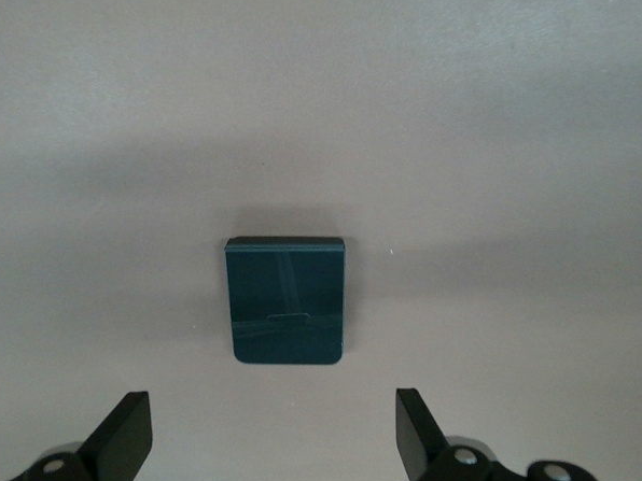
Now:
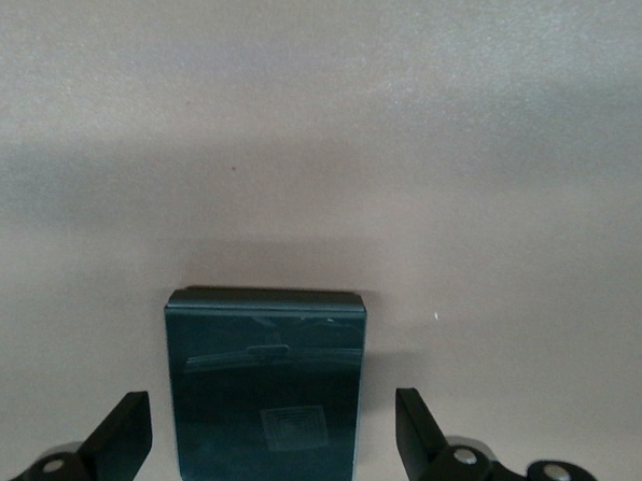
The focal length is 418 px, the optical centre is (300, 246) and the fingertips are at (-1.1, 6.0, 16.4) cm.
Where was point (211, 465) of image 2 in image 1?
[253, 348]
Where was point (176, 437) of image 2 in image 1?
[232, 331]
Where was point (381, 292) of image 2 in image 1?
[355, 236]
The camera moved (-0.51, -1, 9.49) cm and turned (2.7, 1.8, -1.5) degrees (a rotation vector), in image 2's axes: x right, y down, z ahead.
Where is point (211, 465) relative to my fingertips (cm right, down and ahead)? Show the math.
In image 1: (253, 348)
Lens distortion: small
Without the rotation = (253, 348) rotated by (-2.7, -1.8, 1.5) degrees = (236, 368)
Parallax in y = 368 - 465 = -97 px
Pixels from centre = 368 - 246 = 122 px
Depth = (focal length * move down - pixels from centre * move ahead) / parallax = (418 * (-1) - 122 * 9.49) / (-97) = (-418 - 1157.78) / (-97) = -1575.78 / (-97) = 16.2 cm
Right of the camera: about -3.5 cm
Down from the camera: about 8.6 cm
From the fingertips = (right, down, depth) - fingertips = (-3.5, 8.6, 16.2) - (-1.1, 6.0, 16.4) = (-2.4, 2.6, -0.2) cm
Is that point where the fingertips would close? no
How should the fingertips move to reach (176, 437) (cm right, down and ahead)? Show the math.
In image 1: (232, 331)
Lens distortion: small
Without the rotation = (232, 331) rotated by (-2.7, -1.8, 1.5) degrees = (215, 350)
Parallax in y = 350 - 437 = -87 px
Pixels from centre = 350 - 246 = 104 px
Depth = (focal length * move down - pixels from centre * move ahead) / parallax = (418 * (-1) - 104 * 9.49) / (-87) = (-418 - 986.96) / (-87) = -1404.96 / (-87) = 16.1 cm
Right of the camera: about -4.9 cm
Down from the camera: about 7.5 cm
From the fingertips = (right, down, depth) - fingertips = (-4.9, 7.5, 16.1) - (-1.1, 6.0, 16.4) = (-3.8, 1.5, -0.3) cm
Is that point where the fingertips would close? maybe
